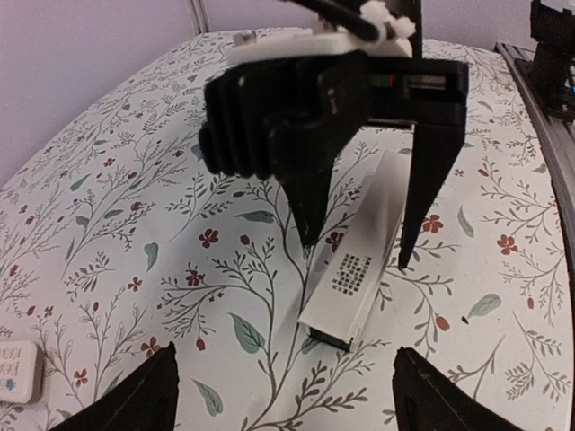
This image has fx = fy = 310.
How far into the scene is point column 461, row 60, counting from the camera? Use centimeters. 40.9 centimetres
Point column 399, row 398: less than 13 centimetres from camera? Yes
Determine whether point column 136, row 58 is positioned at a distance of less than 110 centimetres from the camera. Yes
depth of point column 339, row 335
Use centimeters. 14.0 centimetres
